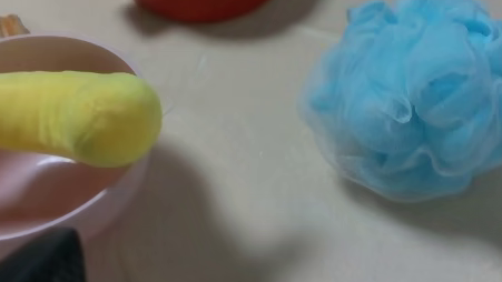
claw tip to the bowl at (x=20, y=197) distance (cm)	37.1
